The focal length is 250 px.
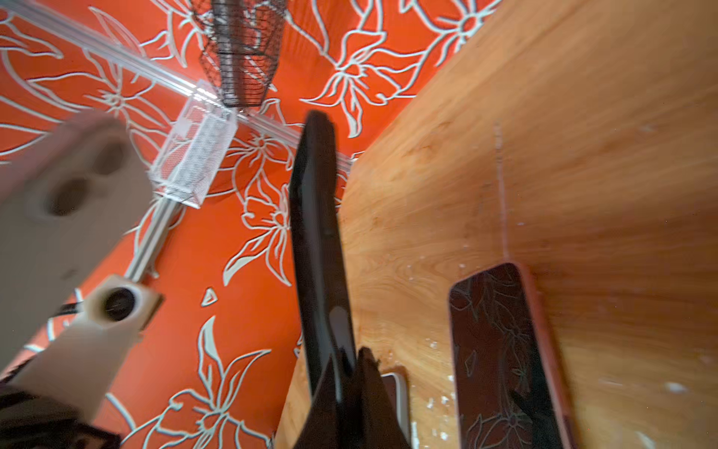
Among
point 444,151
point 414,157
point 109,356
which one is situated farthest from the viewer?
point 414,157

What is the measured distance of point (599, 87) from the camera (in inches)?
7.00

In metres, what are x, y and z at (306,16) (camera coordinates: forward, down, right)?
(0.460, -0.343, -0.080)

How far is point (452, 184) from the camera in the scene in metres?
0.296

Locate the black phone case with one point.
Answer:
(314, 233)

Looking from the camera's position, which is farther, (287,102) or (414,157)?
(287,102)

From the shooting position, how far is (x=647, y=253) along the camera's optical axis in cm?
12.8

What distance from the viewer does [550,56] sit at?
22.6cm

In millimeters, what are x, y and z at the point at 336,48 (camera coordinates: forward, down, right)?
(502, -314, -28)

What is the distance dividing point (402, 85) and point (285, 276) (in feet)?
1.793

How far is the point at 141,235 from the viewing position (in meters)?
0.612

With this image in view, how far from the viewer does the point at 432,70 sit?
48.0cm

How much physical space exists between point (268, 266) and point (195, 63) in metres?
0.525

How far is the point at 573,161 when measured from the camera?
0.177m

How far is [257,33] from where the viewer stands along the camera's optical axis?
0.502 m

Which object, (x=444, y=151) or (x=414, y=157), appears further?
(x=414, y=157)

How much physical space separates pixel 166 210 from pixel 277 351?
445 millimetres

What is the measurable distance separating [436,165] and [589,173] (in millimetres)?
187
